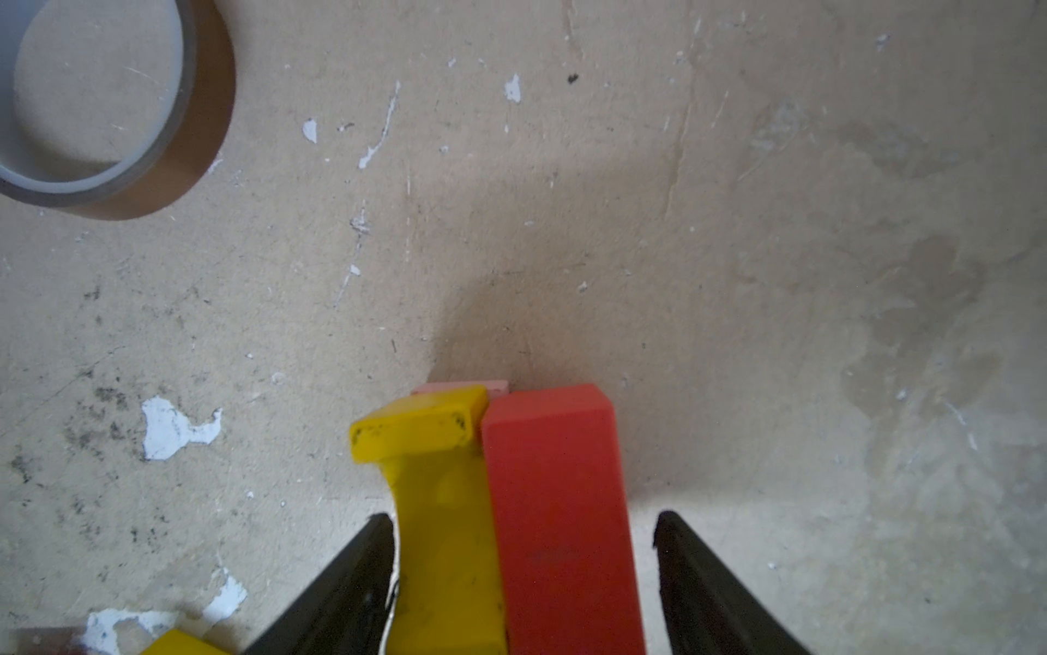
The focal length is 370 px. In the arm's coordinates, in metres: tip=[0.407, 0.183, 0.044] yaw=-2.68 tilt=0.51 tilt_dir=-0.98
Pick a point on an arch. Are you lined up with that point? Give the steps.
Arch: at (435, 511)
Going straight down, the gripper lands at: (518, 536)
Offset right in the picture ~ -0.019 m
Offset up in the picture ~ 0.008 m
Picture right, in the arm's axes = (cos(yaw), sin(yaw)) = (cos(-2.68), sin(-2.68)) = (-0.895, -0.445)
Picture up, in the arm's axes = (-sin(yaw), cos(yaw)) = (0.445, -0.895)
Move = offset right * picture right + offset up * picture up = -0.019 * (-0.895, -0.445) + 0.008 * (0.445, -0.895) = (0.021, 0.001) m
Target = tip + move = (0.407, 0.183) + (0.021, 0.001) = (0.428, 0.184) m
Distance to move = sqrt(0.021**2 + 0.001**2) = 0.021 m
Lined up (within 0.02 m)? 0.021 >= 0.02, so no
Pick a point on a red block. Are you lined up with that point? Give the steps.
Red block: at (555, 482)
Going straight down, the gripper lands at: (518, 536)
Offset right in the picture ~ 0.009 m
Offset up in the picture ~ 0.018 m
Picture right, in the arm's axes = (cos(yaw), sin(yaw)) = (cos(-2.68), sin(-2.68)) = (-0.895, -0.445)
Picture up, in the arm's axes = (-sin(yaw), cos(yaw)) = (0.445, -0.895)
Move = offset right * picture right + offset up * picture up = 0.009 * (-0.895, -0.445) + 0.018 * (0.445, -0.895) = (0.000, -0.020) m
Target = tip + move = (0.407, 0.183) + (0.000, -0.020) = (0.407, 0.163) m
Distance to move = sqrt(0.000**2 + (-0.020)**2) = 0.02000 m
Lined up (within 0.02 m)? 0.02000 >= 0.02, so no
